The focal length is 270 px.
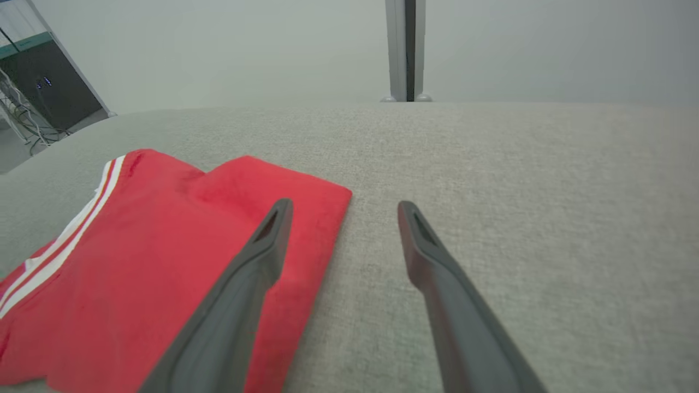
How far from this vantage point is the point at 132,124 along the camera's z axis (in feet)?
1.424

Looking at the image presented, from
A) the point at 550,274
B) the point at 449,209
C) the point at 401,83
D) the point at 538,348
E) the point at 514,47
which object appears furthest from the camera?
the point at 401,83

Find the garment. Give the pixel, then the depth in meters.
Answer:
(142,257), 0.135 meters

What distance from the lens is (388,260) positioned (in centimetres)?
15.1

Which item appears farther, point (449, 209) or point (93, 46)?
point (93, 46)

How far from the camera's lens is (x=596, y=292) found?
12.1 cm

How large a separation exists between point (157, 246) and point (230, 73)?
2.144ft

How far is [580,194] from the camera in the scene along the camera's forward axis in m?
0.166

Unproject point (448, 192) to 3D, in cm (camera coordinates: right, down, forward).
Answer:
(6.9, -0.1, 18.4)

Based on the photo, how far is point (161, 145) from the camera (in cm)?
33.8

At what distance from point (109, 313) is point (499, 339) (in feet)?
0.524

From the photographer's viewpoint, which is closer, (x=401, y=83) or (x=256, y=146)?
(x=256, y=146)

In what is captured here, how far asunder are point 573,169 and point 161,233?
0.268m

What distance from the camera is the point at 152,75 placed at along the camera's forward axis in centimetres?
73.0

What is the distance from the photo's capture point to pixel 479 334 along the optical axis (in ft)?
0.199

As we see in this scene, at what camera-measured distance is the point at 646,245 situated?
0.438ft

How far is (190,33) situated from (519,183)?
76.1 centimetres

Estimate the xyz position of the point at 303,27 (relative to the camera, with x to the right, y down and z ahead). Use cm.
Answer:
(-9.3, -35.1, 56.0)
